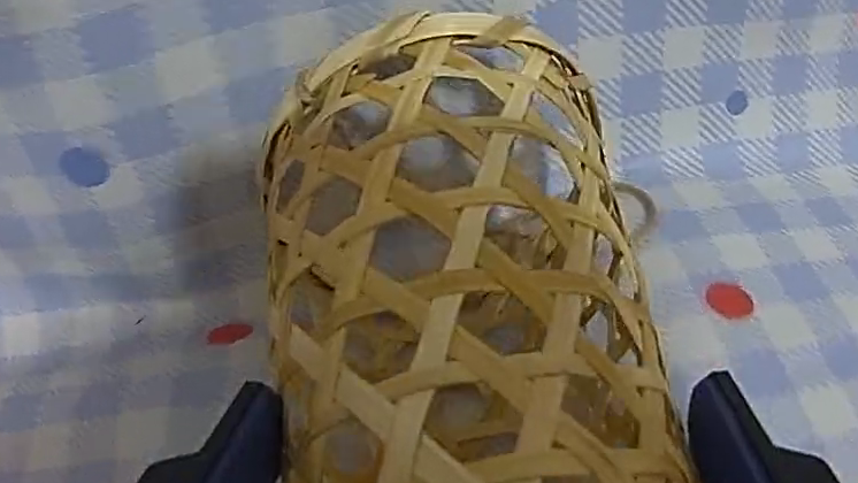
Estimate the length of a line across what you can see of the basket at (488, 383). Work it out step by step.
Physical size ≈ 6.2 cm
Edge pixels: (284, 427), (653, 323)
Apparent size = √((653 - 284)² + (427 - 323)²) = 383 px
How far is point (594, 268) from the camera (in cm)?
11.7
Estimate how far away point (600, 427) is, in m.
0.096
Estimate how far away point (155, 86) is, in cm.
16.5
